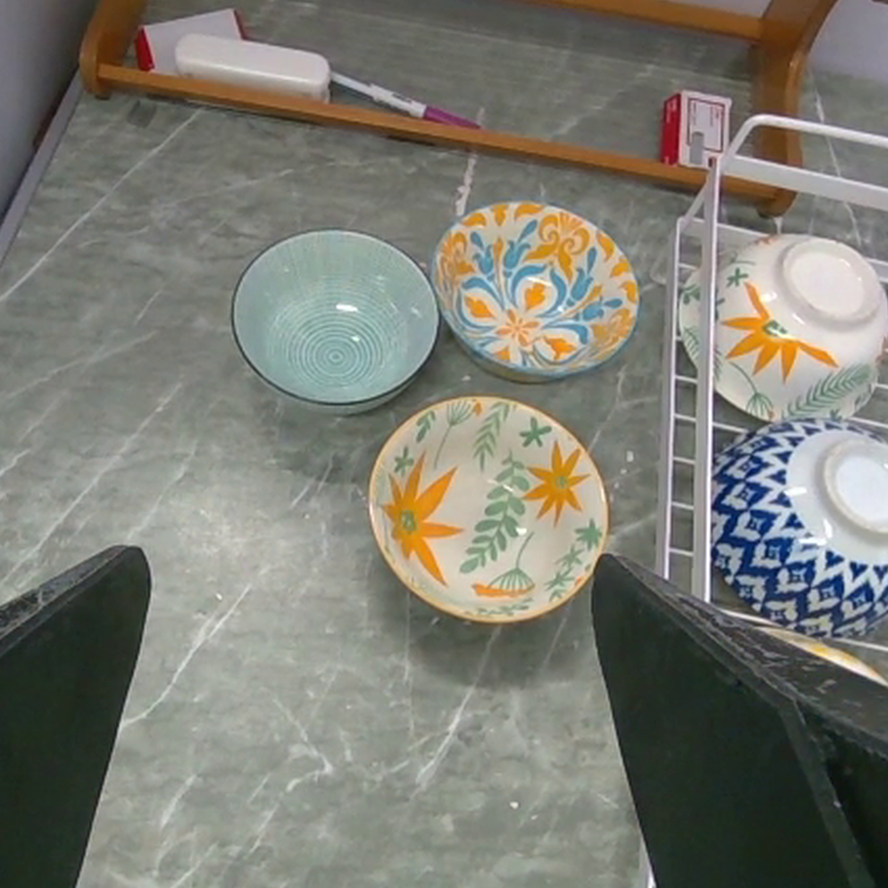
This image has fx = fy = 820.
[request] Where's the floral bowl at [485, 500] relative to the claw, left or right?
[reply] Right
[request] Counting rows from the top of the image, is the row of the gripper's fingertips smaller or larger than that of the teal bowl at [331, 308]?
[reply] Larger
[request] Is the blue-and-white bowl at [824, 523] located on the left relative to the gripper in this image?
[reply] No
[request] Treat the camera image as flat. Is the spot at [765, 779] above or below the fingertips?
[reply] Below
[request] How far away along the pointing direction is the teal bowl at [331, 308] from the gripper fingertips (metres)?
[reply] 0.294 m
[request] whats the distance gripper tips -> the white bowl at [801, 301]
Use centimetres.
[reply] 36.3 cm
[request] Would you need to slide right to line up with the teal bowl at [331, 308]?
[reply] No
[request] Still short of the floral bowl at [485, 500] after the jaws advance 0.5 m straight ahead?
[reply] No
